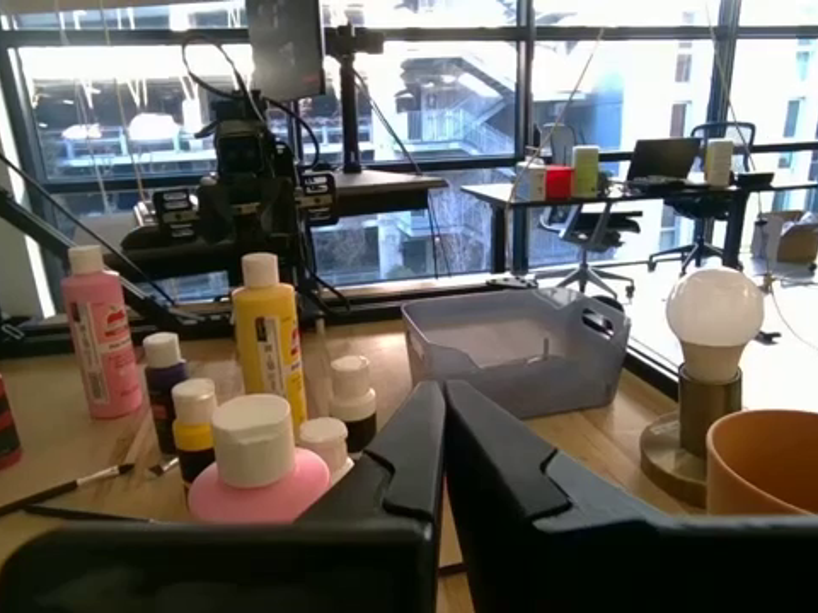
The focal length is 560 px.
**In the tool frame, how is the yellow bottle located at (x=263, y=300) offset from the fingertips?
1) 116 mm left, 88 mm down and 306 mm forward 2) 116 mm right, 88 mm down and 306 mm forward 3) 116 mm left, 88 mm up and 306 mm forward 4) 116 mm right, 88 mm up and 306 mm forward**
1

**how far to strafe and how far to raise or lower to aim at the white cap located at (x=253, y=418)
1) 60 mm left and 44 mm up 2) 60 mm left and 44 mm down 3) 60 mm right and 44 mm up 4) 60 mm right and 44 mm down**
2

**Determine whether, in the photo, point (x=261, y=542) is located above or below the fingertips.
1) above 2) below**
2

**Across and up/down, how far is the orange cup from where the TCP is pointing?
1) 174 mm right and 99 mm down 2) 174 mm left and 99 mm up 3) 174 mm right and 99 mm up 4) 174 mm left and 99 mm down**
1

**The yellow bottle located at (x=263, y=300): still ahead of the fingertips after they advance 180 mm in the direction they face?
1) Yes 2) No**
1

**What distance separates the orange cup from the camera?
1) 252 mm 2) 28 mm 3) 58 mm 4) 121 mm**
1

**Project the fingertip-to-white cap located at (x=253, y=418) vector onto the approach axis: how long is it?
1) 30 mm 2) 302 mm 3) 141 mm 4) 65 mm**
4

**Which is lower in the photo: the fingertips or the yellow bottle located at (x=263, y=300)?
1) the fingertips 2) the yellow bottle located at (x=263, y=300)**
1

